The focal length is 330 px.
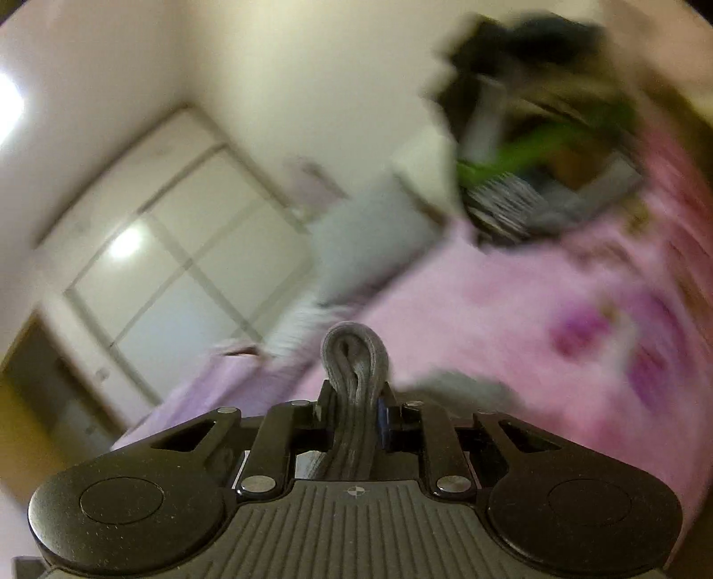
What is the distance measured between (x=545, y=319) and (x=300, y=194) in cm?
186.5

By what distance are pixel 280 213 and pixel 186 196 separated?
767 millimetres

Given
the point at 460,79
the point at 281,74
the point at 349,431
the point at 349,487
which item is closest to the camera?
the point at 349,487

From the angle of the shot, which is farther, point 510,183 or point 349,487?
point 510,183

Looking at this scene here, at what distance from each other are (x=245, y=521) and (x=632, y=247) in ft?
0.967

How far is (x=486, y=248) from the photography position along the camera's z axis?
50.0cm

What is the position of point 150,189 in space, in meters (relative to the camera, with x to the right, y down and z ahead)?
(-1.640, -0.919, 2.091)

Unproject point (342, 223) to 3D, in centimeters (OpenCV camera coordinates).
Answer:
(-5.7, -24.7, 95.6)

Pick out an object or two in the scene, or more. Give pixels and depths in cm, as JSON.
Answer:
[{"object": "wardrobe", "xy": [178, 250], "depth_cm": 214.2}]

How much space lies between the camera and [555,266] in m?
0.282

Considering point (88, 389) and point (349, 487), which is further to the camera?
point (88, 389)

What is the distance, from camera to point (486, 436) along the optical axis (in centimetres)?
7.4

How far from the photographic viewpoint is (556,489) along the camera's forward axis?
5.0 centimetres

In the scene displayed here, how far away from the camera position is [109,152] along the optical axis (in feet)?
6.372

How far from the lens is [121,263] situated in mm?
2002

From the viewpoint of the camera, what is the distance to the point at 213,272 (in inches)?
86.79

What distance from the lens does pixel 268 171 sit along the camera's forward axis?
2.066 m

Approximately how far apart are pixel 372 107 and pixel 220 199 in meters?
1.620
